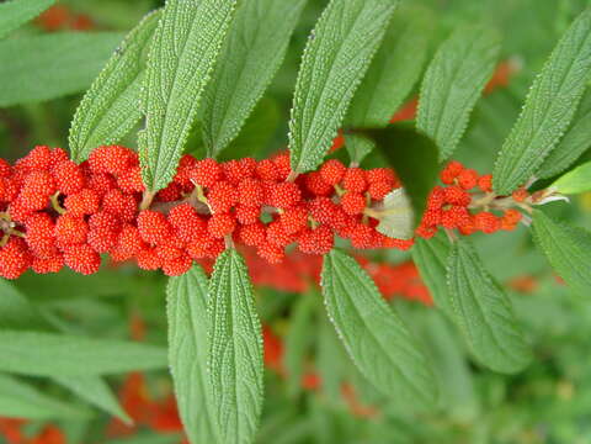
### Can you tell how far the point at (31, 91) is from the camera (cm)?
25.8

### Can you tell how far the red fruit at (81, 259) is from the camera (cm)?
20.5

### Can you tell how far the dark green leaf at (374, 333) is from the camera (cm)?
23.0

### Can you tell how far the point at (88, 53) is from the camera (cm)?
26.5

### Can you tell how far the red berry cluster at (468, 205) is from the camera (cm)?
22.0

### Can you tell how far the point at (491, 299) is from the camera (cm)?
22.5

